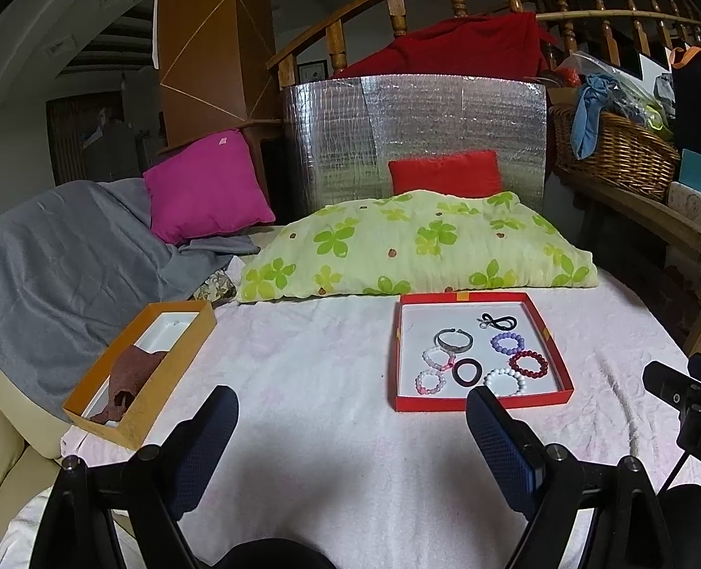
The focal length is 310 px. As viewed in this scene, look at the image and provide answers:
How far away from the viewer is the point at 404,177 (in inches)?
42.58

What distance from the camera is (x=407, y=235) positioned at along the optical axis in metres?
0.675

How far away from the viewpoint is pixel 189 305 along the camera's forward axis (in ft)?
2.066

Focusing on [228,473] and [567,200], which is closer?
[228,473]

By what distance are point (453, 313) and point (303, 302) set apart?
1.067 feet

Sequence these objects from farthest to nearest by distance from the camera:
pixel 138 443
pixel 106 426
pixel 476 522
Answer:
pixel 138 443 → pixel 106 426 → pixel 476 522

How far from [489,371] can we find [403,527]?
26.9 cm

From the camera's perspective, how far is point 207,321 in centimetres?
61.4

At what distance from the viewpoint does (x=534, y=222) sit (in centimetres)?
74.4

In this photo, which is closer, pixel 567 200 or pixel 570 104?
pixel 570 104

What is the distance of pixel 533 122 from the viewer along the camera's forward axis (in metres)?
0.876

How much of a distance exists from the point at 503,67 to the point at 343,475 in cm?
128.9

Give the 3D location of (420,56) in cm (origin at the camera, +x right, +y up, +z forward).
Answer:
(25.5, 84.8, 88.0)

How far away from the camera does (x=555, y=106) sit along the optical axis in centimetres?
71.5

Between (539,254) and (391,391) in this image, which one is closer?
(391,391)

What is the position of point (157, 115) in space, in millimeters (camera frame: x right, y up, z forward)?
(-2993, 2716, 3553)

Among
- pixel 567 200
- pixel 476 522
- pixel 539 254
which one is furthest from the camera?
pixel 567 200

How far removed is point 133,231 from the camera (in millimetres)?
698

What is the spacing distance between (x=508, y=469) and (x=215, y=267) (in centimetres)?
81.7

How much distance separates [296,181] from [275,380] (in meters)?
0.937

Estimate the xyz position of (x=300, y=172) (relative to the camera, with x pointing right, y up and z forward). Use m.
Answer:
(-0.200, 0.457, 1.180)

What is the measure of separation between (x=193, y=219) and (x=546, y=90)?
4.146ft

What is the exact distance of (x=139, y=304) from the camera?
0.634m
